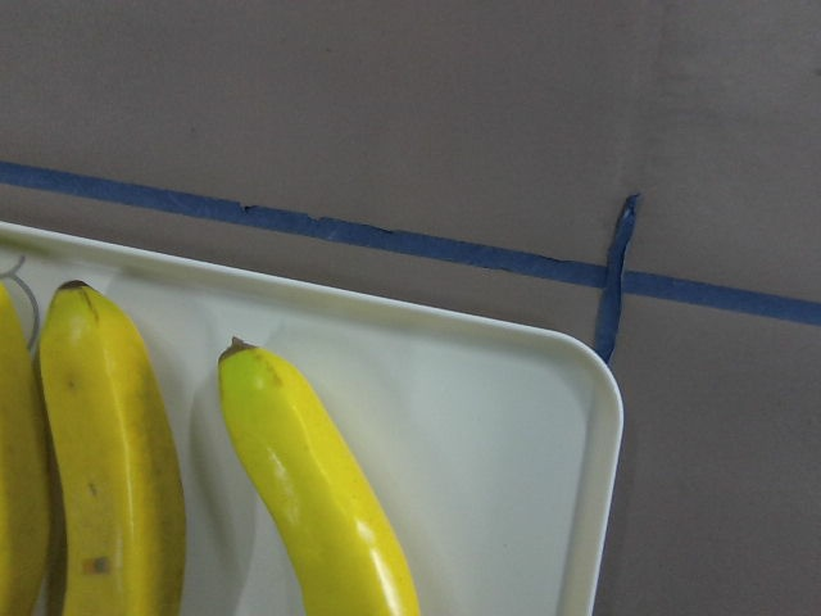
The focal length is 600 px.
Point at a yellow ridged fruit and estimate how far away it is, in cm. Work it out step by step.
Pixel: (343, 548)
Endpoints: (265, 503), (357, 463)
Span in pixels = sqrt((357 - 265)^2 + (503 - 463)^2) = 100 px
Physical span: about 3.4 cm
Distance from the camera = focal length * physical span / span in pixels = 600 * 3.4 / 100 = 20.4 cm
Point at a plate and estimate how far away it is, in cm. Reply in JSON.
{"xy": [480, 424], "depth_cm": 24.6}
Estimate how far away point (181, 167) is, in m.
0.260
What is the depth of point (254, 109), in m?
0.263
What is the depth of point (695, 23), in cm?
26.9
